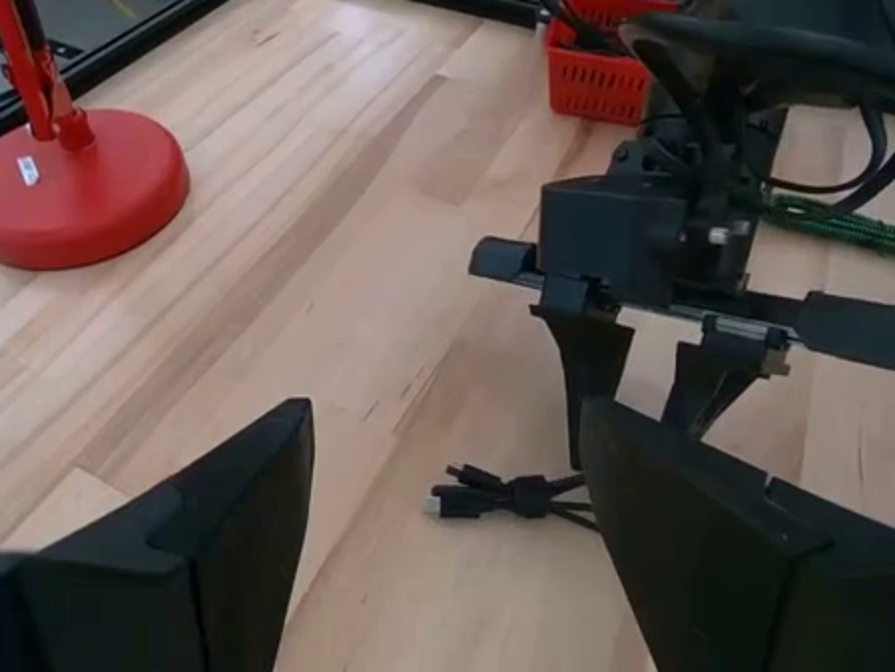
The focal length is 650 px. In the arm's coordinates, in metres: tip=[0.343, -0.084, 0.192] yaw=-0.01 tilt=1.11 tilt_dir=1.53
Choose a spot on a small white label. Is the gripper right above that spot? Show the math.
Small white label: at (26, 166)
Going straight down, the gripper lands: below the picture
Error right in the picture ≈ -0.251 m
Error up in the picture ≈ 0.315 m
Picture right, in the arm's axes = (cos(yaw), sin(yaw)) = (cos(-0.01), sin(-0.01)) = (1.000, -0.010)
Picture up, in the arm's axes = (-sin(yaw), cos(yaw)) = (0.010, 1.000)
Move = error right · picture right + error up · picture up = -0.251 · (1.000, -0.010) + 0.315 · (0.010, 1.000) = (-0.248, 0.318) m
Goal = tip + move = (0.343, -0.084) + (-0.248, 0.318) = (0.095, 0.234) m
Distance to move = √((-0.248)² + 0.318²) = 0.403 m
Lined up (within 0.02 m)? 0.403 ≥ 0.02, so no
